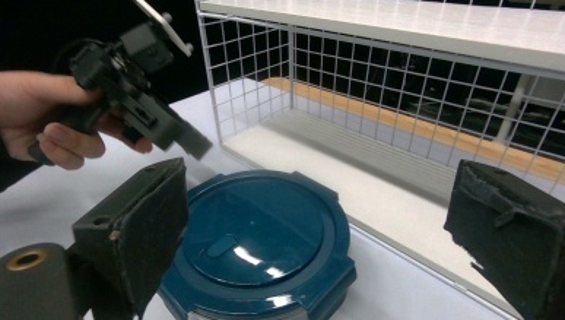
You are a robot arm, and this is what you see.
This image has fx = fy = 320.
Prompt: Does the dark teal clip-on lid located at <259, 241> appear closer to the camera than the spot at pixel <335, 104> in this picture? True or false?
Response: true

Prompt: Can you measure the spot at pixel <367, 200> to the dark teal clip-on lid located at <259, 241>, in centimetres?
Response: Around 16.1 cm.

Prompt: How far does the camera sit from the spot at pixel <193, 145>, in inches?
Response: Close to 12.7 in.

